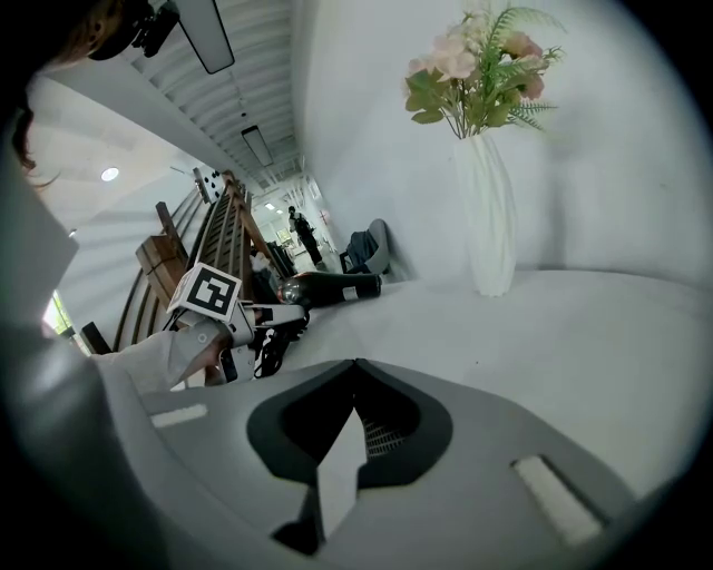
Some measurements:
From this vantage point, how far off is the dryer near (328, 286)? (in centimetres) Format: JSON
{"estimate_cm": 32.8}

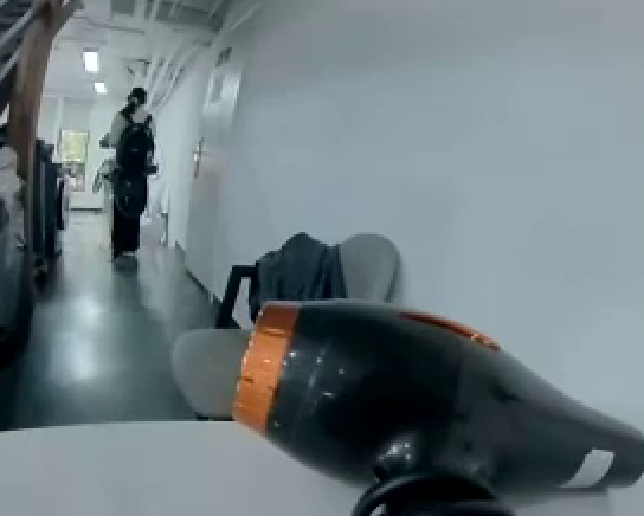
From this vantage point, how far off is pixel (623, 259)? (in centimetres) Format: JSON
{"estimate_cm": 46.3}

